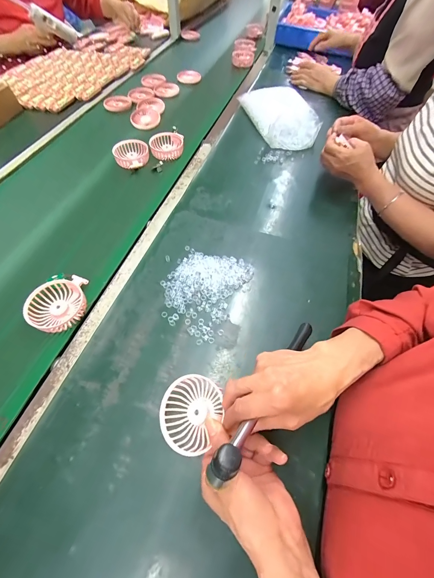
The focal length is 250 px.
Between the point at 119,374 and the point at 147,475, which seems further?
the point at 119,374

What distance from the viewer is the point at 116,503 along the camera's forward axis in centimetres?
30.0

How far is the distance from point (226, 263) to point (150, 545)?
40.1 cm

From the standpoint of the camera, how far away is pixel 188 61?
1.278 m

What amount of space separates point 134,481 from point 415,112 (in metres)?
1.276

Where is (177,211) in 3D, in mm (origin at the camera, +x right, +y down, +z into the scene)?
(-87, -172, 564)

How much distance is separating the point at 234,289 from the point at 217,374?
0.154m

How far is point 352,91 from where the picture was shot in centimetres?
82.0

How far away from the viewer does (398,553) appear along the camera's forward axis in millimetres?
190

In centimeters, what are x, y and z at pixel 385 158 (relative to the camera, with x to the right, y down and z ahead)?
(43.8, -33.8, 66.2)

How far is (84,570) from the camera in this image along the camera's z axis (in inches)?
10.45

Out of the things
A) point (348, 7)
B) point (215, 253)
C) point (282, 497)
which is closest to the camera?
point (282, 497)

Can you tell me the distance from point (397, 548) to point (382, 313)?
23.1 centimetres

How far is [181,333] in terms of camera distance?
41.4cm

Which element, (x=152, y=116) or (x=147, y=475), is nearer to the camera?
(x=147, y=475)

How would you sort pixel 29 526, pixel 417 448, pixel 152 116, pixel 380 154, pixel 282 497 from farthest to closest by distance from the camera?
pixel 152 116 > pixel 380 154 > pixel 29 526 > pixel 282 497 > pixel 417 448

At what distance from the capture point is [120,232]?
2.583 ft

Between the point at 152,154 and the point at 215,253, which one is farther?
the point at 152,154

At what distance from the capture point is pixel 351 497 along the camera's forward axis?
0.248m

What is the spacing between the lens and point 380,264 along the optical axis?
646mm

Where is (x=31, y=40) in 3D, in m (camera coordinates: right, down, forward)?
(-0.673, -0.904, 0.926)

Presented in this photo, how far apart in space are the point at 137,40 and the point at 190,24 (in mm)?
260

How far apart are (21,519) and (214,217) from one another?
54.0 cm
